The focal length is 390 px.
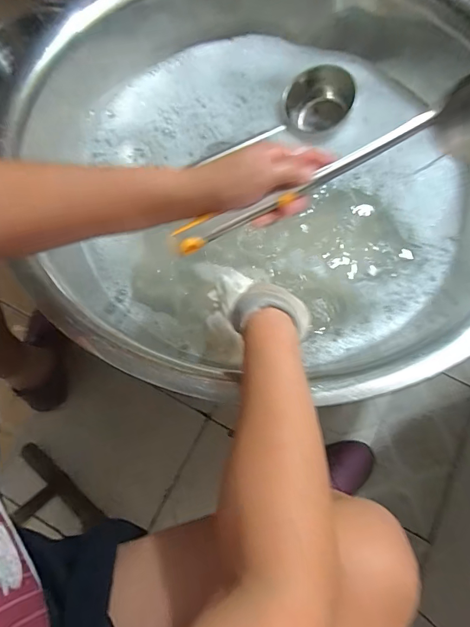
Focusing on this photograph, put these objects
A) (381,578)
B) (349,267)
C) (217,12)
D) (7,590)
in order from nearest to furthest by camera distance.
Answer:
(7,590)
(381,578)
(349,267)
(217,12)

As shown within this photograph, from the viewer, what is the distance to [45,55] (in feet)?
1.815

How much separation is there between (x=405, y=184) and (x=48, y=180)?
520 millimetres

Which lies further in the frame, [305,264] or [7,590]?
[305,264]

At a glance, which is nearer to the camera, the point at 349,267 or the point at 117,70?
the point at 349,267

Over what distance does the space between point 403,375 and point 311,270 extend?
230 mm

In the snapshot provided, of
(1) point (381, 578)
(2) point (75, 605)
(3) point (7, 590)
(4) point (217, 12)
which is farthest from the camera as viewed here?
(4) point (217, 12)

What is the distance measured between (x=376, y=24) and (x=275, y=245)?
62.0cm

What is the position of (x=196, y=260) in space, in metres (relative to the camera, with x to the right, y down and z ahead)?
(-0.058, -0.083, 0.606)

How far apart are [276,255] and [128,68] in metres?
0.479

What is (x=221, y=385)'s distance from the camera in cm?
40.9

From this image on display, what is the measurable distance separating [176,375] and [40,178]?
21.8 centimetres

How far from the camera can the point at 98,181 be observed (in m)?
0.332

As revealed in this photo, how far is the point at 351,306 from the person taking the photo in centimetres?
56.7

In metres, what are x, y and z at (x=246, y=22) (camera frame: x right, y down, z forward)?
(0.022, -0.535, 0.708)

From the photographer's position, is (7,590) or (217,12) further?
(217,12)

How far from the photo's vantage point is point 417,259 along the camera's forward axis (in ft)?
1.920

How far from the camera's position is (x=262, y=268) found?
59.1 cm

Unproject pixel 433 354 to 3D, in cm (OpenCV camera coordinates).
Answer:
(20.8, 4.3, 40.6)

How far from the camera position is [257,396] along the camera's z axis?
314 millimetres

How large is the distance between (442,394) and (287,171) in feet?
2.008

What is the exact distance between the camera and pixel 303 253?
592mm

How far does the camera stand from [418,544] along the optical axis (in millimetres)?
663
